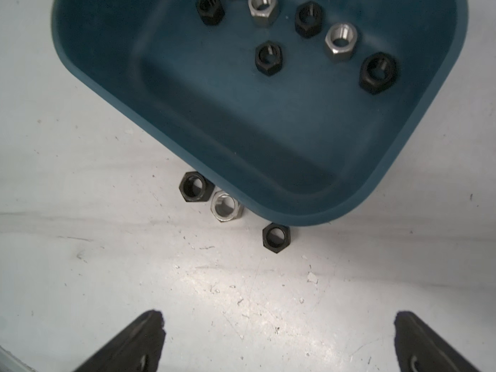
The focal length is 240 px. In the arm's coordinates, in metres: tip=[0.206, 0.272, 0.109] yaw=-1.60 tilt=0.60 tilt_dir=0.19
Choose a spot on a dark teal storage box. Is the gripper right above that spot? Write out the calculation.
Dark teal storage box: at (242, 129)
Where the gripper would land: (298, 273)
Error right in the image ≈ -0.048 m
Error up in the image ≈ 0.110 m
Image right, in the arm's axes = (cos(yaw), sin(yaw)) = (cos(-1.60), sin(-1.60)) = (-0.029, -1.000)
Image up, in the arm's axes = (-sin(yaw), cos(yaw)) = (1.000, -0.029)
Move = error right × image right + error up × image up = -0.048 × (-0.029, -1.000) + 0.110 × (1.000, -0.029) = (0.111, 0.045) m
Goal = tip + move = (0.206, 0.272) + (0.111, 0.045) = (0.317, 0.317) m
Distance to move = √(0.111² + 0.045²) = 0.120 m
Lined up (within 0.02 m)? 0.120 ≥ 0.02, so no
